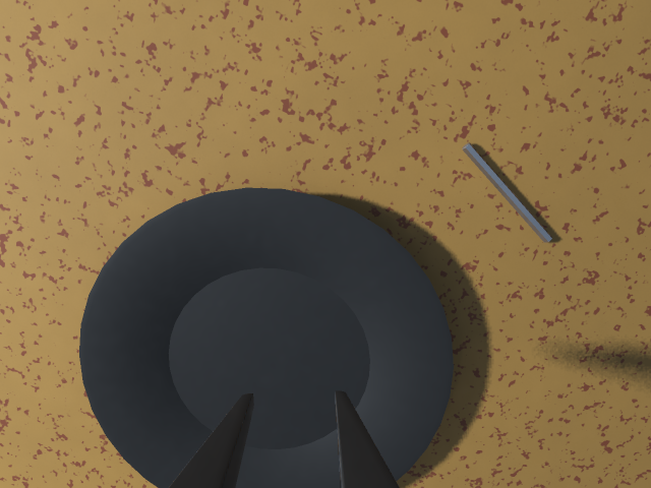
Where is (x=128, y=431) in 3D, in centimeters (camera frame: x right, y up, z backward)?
(-11.1, -10.6, -20.2)

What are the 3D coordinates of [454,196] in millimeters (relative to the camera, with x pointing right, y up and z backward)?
(66, 24, -183)

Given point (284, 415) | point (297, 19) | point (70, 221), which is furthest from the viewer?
point (284, 415)

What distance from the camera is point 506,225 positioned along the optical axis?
0.186 m

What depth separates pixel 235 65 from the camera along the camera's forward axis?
0.171 m

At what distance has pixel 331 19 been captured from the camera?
0.166 metres

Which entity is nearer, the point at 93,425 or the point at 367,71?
the point at 367,71

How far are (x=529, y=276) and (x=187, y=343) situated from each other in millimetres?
190

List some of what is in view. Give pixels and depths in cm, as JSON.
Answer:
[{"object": "plate", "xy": [265, 332], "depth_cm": 19.7}]

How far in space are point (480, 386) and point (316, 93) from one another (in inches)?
7.31

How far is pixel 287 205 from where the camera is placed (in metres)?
0.172

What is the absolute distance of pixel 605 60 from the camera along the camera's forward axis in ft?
0.552

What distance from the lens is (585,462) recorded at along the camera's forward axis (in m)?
0.219

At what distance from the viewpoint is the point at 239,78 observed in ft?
0.564

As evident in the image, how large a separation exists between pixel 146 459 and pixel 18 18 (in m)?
0.236

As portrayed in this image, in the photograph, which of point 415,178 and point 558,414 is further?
point 558,414

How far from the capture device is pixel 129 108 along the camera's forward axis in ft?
0.576

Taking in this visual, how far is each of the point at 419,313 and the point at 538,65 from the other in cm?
13.2
